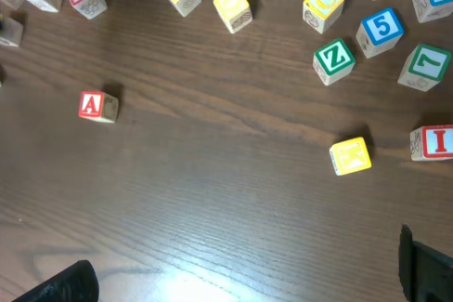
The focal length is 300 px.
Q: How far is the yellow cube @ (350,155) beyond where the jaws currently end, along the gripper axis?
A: Still 194 mm.
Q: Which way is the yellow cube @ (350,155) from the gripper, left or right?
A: right
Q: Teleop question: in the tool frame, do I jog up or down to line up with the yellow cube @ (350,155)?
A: The gripper should go down.
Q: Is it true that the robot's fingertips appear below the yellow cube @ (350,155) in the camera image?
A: Yes.
